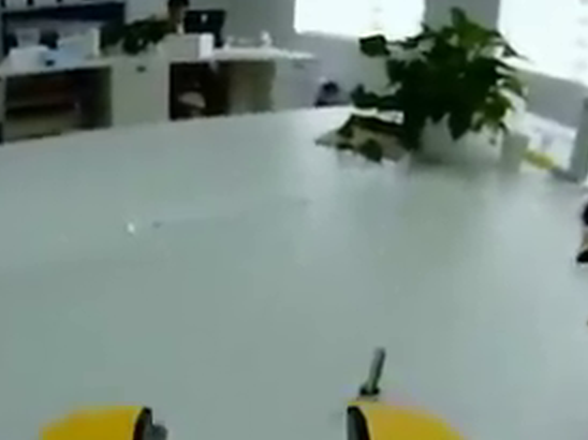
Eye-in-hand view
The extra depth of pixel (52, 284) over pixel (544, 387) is 0.090 m.
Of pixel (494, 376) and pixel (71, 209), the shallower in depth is pixel (494, 376).
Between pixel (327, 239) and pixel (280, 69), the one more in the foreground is pixel (327, 239).
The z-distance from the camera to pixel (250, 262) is 0.574 m.
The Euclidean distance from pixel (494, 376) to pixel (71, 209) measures 0.642 m.
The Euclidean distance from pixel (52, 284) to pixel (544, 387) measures 0.558 m.
